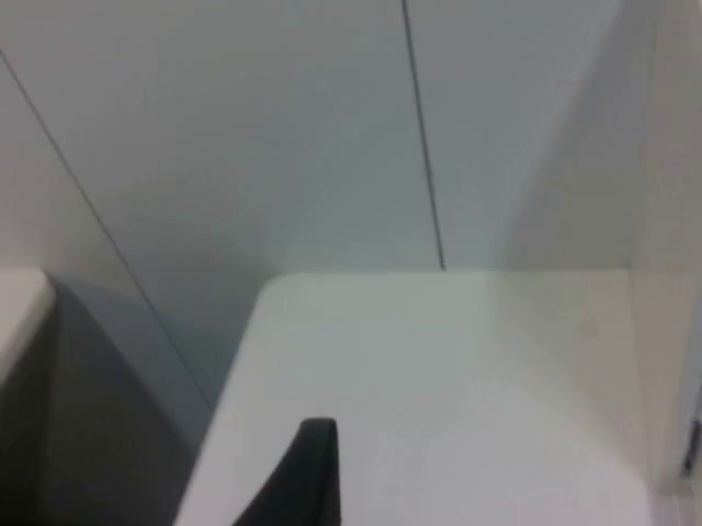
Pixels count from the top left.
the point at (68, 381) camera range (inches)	42.1
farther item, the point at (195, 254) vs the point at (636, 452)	point at (195, 254)
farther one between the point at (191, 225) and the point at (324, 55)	point at (191, 225)
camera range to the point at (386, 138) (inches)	25.5
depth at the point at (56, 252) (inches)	33.6
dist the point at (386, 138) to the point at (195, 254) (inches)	11.7
